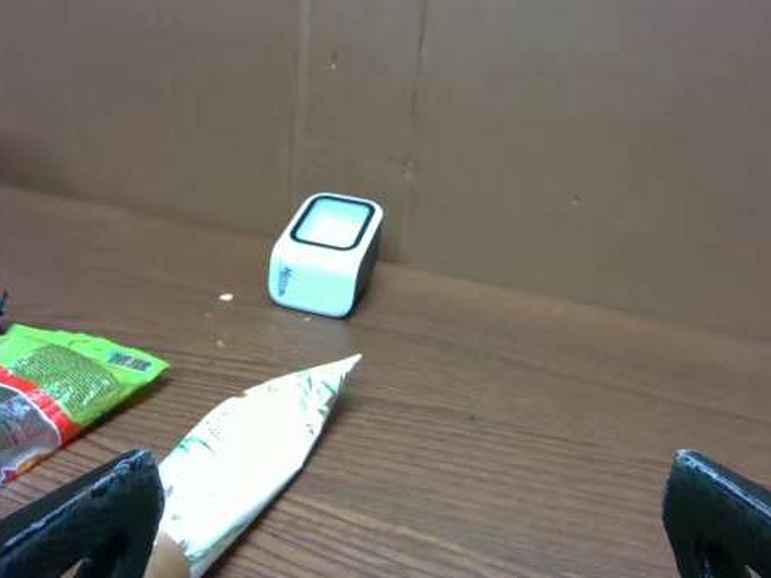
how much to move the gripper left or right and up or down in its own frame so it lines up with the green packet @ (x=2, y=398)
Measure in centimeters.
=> The gripper should go 25.1 cm left and 12.3 cm down.
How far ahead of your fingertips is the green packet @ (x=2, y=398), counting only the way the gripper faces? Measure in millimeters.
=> The green packet @ (x=2, y=398): 185 mm.
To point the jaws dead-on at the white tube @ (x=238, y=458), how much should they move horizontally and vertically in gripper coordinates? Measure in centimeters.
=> To center the white tube @ (x=238, y=458) on the tool axis, the gripper moves 9.8 cm left and 13.9 cm down.
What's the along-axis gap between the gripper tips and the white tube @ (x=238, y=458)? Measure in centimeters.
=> 15.4 cm along the approach axis.
